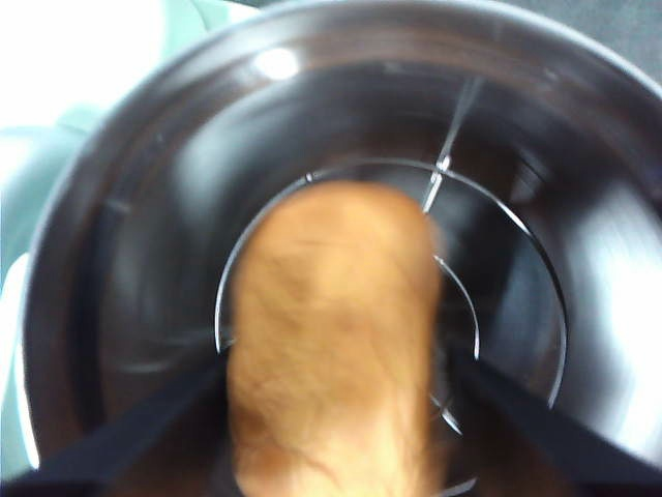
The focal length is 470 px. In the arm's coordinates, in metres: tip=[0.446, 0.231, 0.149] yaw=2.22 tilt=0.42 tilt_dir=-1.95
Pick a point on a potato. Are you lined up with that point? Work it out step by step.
Potato: at (328, 342)
Where the gripper would land: (342, 359)
Gap right in the image ~ 0.003 m
Gap up in the image ~ 0.011 m
Image right, in the arm's axes = (cos(yaw), sin(yaw)) = (cos(2.22), sin(2.22)) = (-0.605, 0.797)
Image up, in the arm's axes = (-sin(yaw), cos(yaw)) = (-0.797, -0.605)
Move = gap right * image right + gap up * image up = 0.003 * (-0.605, 0.797) + 0.011 * (-0.797, -0.605) = (-0.011, -0.004) m
New position = tip + move = (0.446, 0.231) + (-0.011, -0.004) = (0.435, 0.227) m
Length of the move = sqrt((-0.011)**2 + (-0.004)**2) = 0.012 m
Lined up (within 0.02 m)? 0.012 < 0.02, so yes
